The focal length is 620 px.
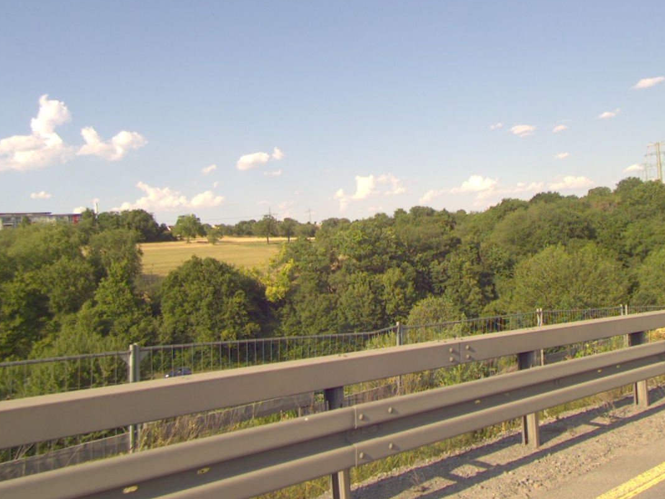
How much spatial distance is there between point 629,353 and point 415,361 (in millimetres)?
42879

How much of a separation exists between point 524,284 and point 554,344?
729 cm

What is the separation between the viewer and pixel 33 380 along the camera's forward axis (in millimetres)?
42410

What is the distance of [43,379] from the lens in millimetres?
42331

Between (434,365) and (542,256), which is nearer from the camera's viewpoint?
(434,365)

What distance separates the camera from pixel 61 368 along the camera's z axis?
42.5 m

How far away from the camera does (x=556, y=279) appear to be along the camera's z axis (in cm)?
6101

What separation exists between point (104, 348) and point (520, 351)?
125 feet

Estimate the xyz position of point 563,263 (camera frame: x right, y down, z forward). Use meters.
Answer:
(22.87, 1.30, 61.20)

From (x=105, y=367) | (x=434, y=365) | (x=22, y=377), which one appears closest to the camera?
(x=105, y=367)

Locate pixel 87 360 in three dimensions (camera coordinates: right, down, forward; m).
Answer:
(-17.48, 7.61, 43.93)

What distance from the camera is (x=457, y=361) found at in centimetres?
5330

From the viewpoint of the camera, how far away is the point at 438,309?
2324 inches

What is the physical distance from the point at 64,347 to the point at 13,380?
4.81 meters

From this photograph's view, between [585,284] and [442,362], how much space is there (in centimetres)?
1611

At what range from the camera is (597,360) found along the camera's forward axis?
900 centimetres

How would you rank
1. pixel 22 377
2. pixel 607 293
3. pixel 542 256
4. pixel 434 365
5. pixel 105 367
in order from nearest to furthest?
pixel 105 367 → pixel 22 377 → pixel 434 365 → pixel 607 293 → pixel 542 256

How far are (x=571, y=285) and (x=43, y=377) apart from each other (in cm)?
4754

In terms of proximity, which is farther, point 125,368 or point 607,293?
point 607,293

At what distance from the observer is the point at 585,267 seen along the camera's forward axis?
59.7 meters

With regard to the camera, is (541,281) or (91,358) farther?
(541,281)

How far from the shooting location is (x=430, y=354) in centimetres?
5619

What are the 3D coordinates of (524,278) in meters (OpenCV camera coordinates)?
(19.59, 2.87, 62.73)
